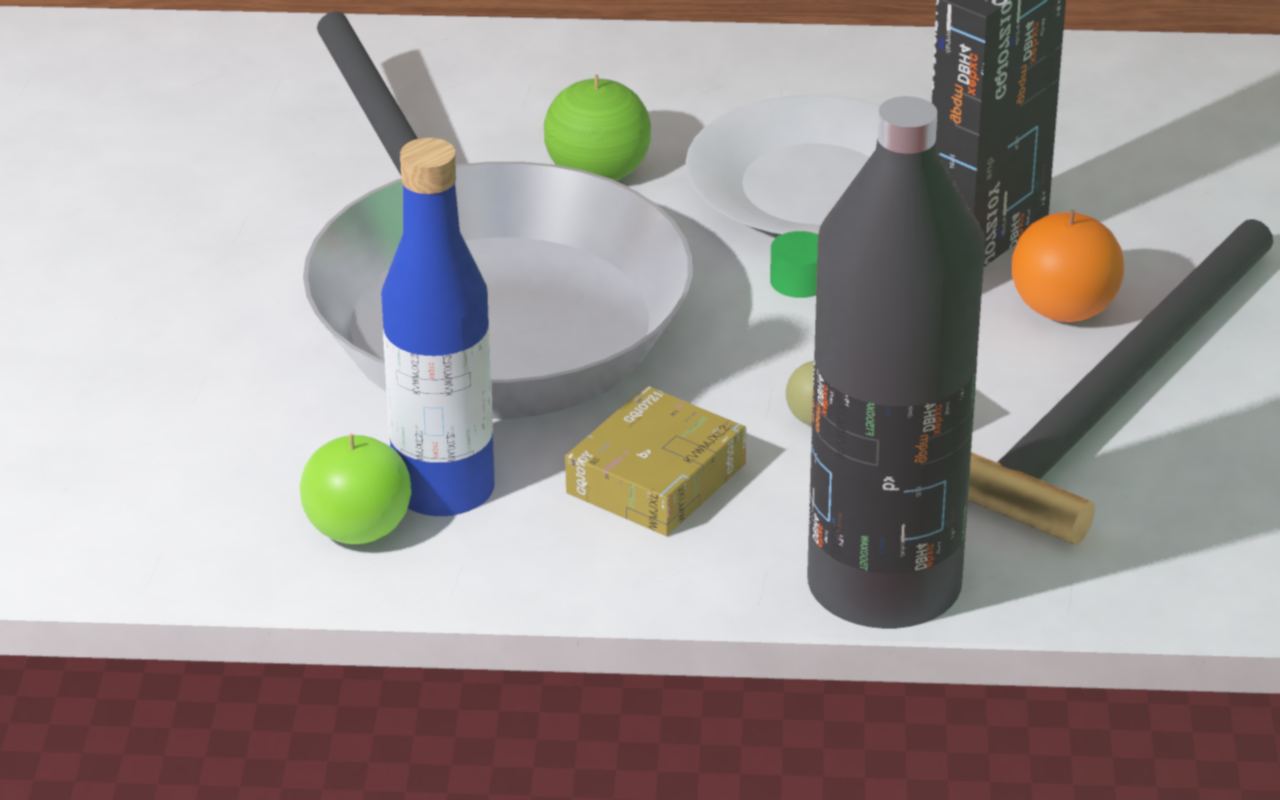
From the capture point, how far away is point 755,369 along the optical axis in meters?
2.128

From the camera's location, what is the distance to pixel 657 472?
1.999m

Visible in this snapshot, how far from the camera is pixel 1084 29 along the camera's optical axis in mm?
2548

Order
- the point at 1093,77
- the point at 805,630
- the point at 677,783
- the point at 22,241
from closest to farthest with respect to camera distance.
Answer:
1. the point at 805,630
2. the point at 22,241
3. the point at 1093,77
4. the point at 677,783

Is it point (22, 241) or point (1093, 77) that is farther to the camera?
point (1093, 77)

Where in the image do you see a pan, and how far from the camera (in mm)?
[534,252], 2223 mm

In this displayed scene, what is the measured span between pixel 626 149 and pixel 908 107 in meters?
0.497

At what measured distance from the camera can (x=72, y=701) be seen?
2836mm

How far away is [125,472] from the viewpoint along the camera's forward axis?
204.8 centimetres

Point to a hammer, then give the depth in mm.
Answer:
(1101, 391), 2070 mm

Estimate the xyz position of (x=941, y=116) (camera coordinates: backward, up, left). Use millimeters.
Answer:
(-2153, 176, -187)

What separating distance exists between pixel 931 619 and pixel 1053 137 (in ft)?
1.363

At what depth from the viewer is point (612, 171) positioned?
2.266m

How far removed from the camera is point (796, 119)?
2335mm

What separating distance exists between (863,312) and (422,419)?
0.296m

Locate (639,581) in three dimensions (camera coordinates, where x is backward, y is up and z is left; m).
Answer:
(-1.966, -0.103, 0.000)

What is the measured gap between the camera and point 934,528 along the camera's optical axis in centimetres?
189.7

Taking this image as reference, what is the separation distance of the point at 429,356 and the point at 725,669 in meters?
0.241

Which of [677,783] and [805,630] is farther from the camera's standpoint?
[677,783]
